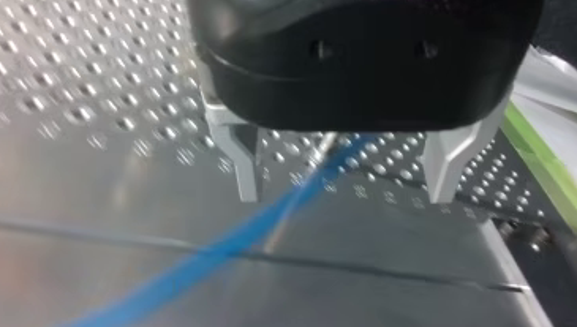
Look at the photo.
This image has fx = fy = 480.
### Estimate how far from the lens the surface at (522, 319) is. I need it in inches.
Roughly 9.7in.

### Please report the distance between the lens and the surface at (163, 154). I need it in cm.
Roughly 23.6cm.

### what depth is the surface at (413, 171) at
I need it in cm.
Roughly 31.1cm.

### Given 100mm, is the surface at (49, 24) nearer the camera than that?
Nope.

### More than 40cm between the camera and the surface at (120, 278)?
Nope.

